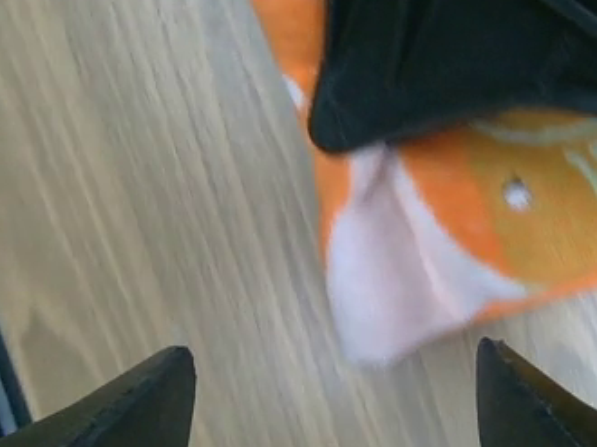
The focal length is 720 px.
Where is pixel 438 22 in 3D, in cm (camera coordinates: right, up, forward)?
(3.2, 4.5, 16.2)

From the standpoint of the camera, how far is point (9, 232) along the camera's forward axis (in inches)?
10.02

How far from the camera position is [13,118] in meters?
0.249

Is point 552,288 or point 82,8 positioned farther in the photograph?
point 82,8

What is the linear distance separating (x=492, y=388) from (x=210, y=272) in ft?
0.429

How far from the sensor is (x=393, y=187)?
20.2cm

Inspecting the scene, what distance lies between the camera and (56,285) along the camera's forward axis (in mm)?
253

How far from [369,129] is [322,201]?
27mm

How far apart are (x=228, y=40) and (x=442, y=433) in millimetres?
142

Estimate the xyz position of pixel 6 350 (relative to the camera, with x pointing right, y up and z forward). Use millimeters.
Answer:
(-104, -45, 261)

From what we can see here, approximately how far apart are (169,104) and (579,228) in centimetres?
13.2

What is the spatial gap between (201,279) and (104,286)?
0.035 m

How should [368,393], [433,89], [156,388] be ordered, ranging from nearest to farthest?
[156,388] → [433,89] → [368,393]

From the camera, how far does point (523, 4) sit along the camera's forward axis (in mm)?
144

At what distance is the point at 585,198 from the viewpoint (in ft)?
0.608

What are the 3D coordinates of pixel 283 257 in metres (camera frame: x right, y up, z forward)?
(-0.005, -0.011, 0.232)

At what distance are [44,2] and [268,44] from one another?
0.084 m

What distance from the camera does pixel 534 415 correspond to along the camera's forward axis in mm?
98

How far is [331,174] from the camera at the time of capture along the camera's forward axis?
0.203m

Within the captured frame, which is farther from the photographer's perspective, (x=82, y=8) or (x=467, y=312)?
(x=82, y=8)

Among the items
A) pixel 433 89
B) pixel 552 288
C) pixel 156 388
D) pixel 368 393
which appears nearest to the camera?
pixel 156 388

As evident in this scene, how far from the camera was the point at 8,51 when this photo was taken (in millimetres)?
247

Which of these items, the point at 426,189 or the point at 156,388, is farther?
the point at 426,189
